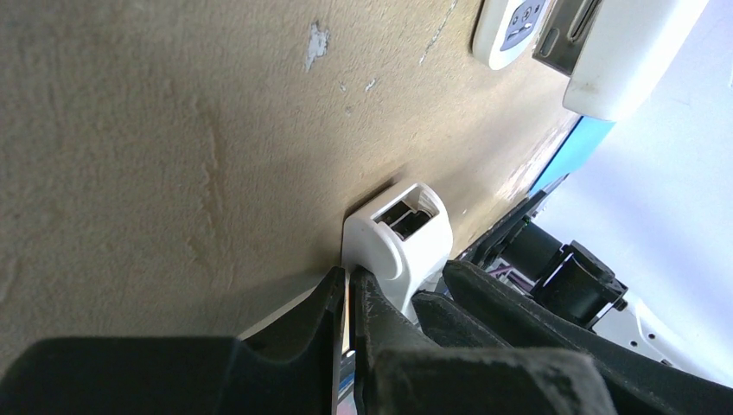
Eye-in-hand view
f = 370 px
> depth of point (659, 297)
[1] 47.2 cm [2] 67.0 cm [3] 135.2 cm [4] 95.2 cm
2
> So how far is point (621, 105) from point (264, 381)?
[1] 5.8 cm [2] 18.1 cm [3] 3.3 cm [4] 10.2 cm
4
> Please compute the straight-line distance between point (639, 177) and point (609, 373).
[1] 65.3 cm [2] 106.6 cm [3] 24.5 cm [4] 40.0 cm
1
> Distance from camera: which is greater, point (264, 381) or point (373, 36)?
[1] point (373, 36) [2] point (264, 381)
1
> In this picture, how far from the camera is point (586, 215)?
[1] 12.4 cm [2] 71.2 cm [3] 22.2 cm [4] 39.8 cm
2
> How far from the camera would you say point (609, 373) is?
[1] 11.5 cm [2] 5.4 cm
1
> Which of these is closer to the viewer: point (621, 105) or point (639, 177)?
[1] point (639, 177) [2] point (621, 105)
2
